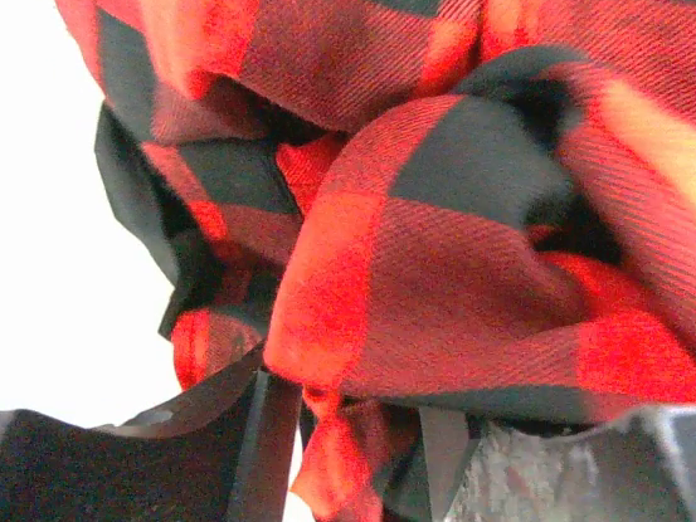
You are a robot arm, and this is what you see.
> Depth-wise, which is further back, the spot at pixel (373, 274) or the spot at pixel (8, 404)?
the spot at pixel (8, 404)
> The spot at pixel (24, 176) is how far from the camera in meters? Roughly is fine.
around 0.24 metres
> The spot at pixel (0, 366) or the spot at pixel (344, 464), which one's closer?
the spot at pixel (344, 464)
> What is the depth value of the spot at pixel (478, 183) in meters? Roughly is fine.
around 0.08 metres
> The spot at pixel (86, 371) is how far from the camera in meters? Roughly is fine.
around 0.25 metres
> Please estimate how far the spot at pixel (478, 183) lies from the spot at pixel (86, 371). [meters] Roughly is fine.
around 0.23 metres
